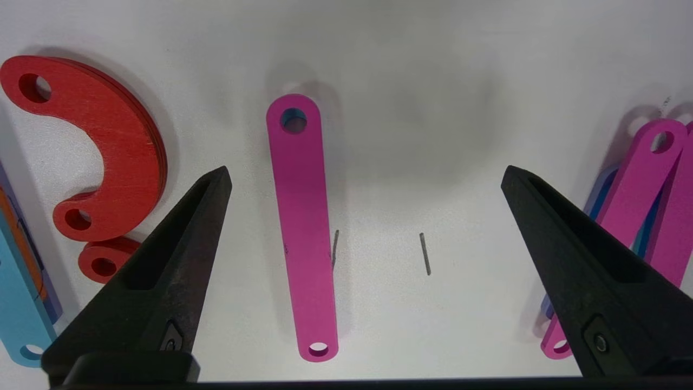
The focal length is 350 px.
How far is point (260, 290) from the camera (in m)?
0.168
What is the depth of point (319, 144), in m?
0.131
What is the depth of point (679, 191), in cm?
15.1
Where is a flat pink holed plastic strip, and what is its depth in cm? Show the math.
Position in the image: (303, 227)
Edge pixels: (281, 231), (329, 225)
Apparent size = √((329 - 281)² + (231 - 225)²) = 48 px
Real size ≈ 2.0 cm
Depth = focal length · real size / apparent size = 350 · 2.0 / 48 = 14.6 cm
